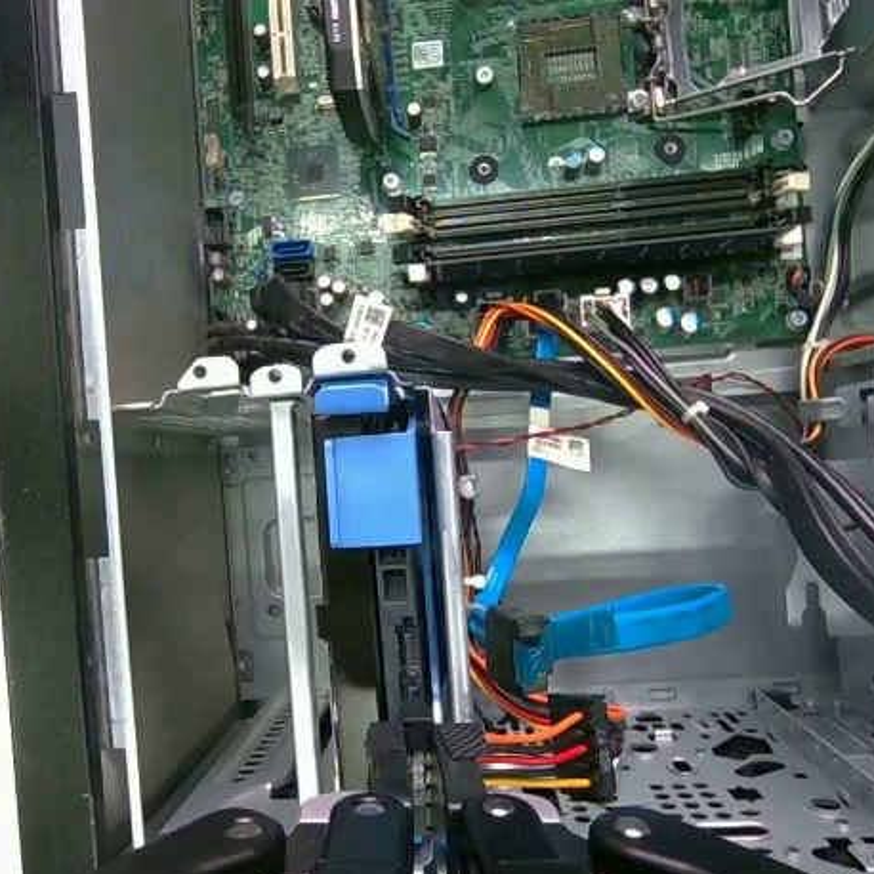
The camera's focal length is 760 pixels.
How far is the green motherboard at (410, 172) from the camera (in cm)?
30.7
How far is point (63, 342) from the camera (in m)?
0.172
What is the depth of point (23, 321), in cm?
17.0
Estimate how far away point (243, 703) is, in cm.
33.3
